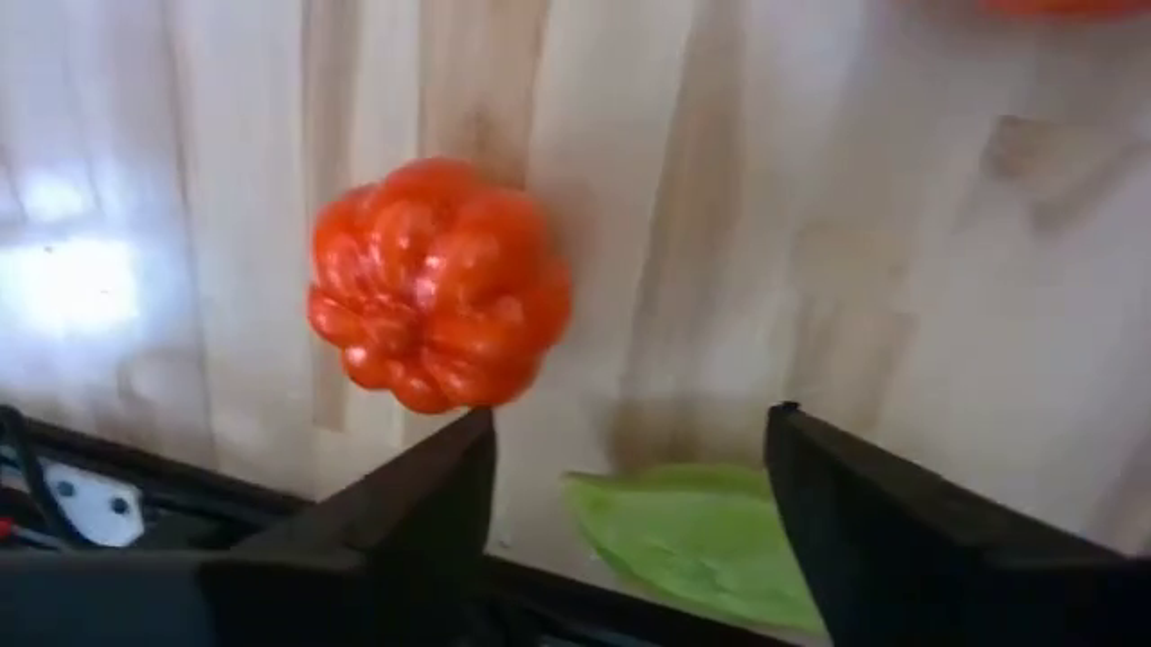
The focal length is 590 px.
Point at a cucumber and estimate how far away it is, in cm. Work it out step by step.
Location: (693, 540)
Edge pixels: (688, 609), (704, 467)
Apparent size = √((704 − 688)² + (609 − 467)²) = 143 px
Physical size ≈ 4.8 cm
Depth = focal length × physical size ÷ apparent size = 590 × 4.8 ÷ 143 = 19.8 cm
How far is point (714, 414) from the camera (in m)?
0.216
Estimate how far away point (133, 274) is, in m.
0.252
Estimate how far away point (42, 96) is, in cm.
22.9
